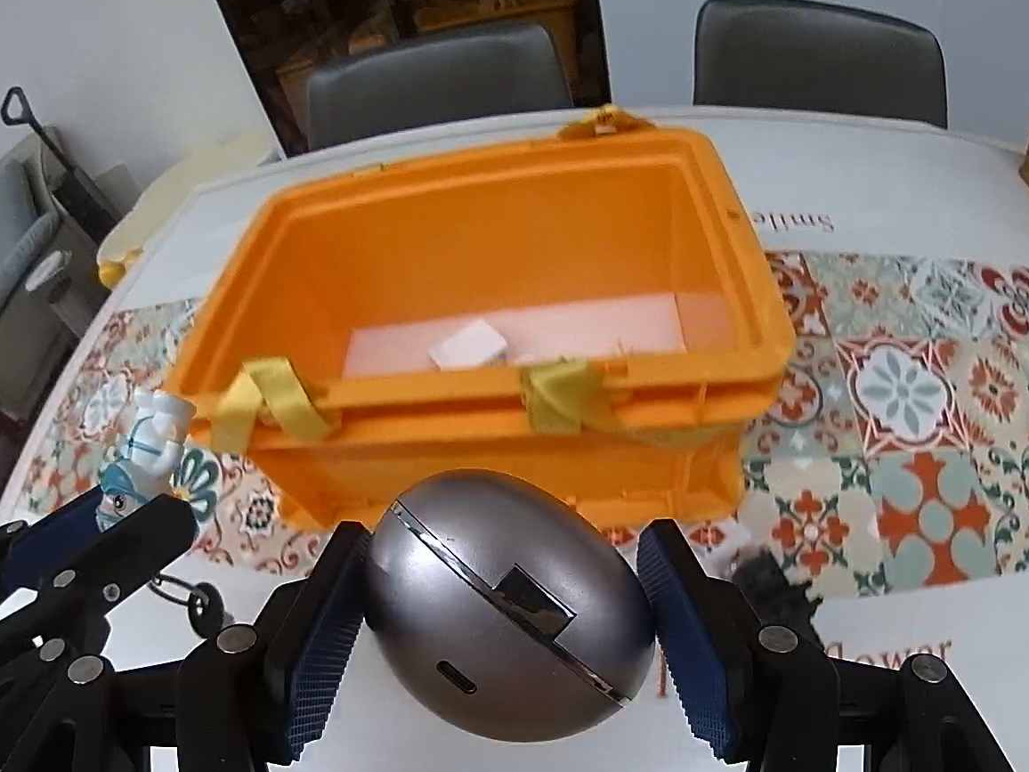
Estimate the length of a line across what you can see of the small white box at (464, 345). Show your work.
Actual span ≈ 5.2 cm
Edge pixels: (429, 354), (504, 337)
Apparent span = √((504 - 429)² + (354 - 337)²) = 77 px
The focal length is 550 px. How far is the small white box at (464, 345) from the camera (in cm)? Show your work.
Distance from the camera = focal length × actual span / apparent span = 550 × 5.2 / 77 = 37.1 cm
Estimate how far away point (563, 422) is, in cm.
20.5
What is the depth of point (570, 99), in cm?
63.6
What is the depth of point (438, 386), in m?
0.21
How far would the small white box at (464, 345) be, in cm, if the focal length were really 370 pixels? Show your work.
Distance from the camera = focal length × actual span / apparent span = 370 × 5.2 / 77 = 25.0 cm
